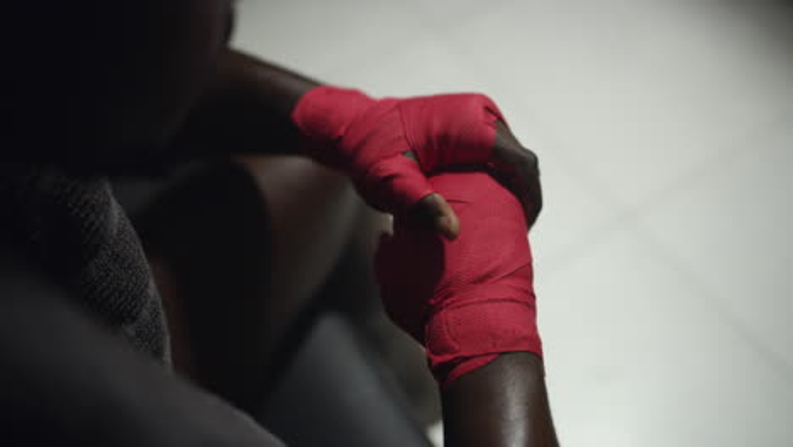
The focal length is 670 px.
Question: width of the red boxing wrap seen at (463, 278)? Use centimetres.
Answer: 11.1 centimetres

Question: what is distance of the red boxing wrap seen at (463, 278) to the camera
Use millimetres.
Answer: 474 millimetres

